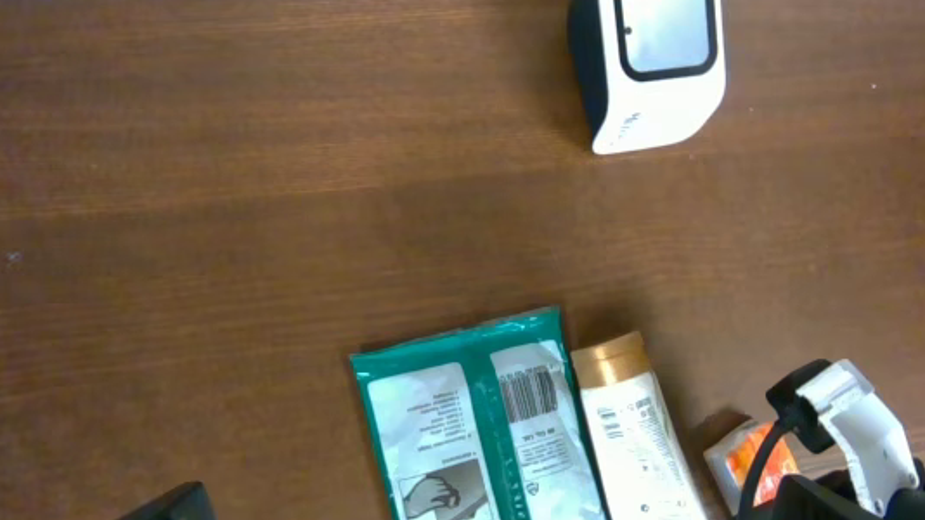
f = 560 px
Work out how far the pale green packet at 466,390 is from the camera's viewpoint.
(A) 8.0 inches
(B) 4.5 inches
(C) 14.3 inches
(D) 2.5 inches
C
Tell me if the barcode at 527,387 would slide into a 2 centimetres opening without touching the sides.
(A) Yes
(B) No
B
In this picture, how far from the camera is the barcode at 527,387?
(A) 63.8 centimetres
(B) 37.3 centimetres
B
